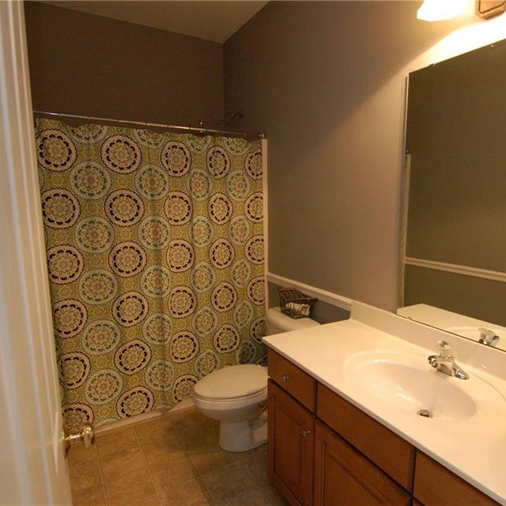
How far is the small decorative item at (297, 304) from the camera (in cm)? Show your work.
Opposite edges: (278, 300), (316, 300)
True span ≈ 24.8 cm
Span in pixels = 316 - 278 = 38 px
Focal length ≈ 340 px
Distance = focal length × true span / span in pixels = 340 × 24.8 / 38 = 221.9 cm
